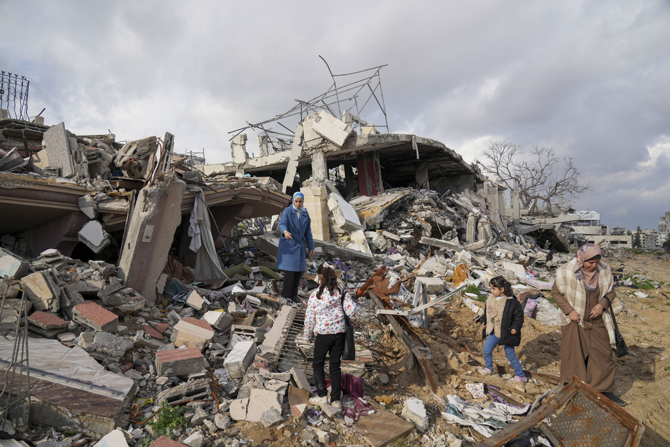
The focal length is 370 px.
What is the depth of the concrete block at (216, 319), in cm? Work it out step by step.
Opposite edges: (207, 311), (227, 326)
True size: about 31.5 cm
Size in the image = sqrt((227 - 207)^2 + (326 - 311)^2) = 25 px
Distance from the camera = focal length * true size / size in the image = 370 * 31.5 / 25 = 466.2 cm
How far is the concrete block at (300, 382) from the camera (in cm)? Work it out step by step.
Opposite edges: (293, 367), (307, 391)
True size: about 26.2 cm
Size in the image = sqrt((307 - 293)^2 + (391 - 367)^2) = 28 px
Distance from the camera = focal length * true size / size in the image = 370 * 26.2 / 28 = 346.2 cm
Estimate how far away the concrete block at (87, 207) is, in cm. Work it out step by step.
Opposite edges: (83, 196), (94, 219)
True size: about 35.5 cm
Size in the image = sqrt((94 - 83)^2 + (219 - 196)^2) = 25 px
Distance from the camera = focal length * true size / size in the image = 370 * 35.5 / 25 = 525.4 cm
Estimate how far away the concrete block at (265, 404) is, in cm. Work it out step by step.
Opposite edges: (247, 408), (281, 408)
True size: about 29.0 cm
Size in the image = 281 - 247 = 34 px
Distance from the camera = focal length * true size / size in the image = 370 * 29.0 / 34 = 315.6 cm
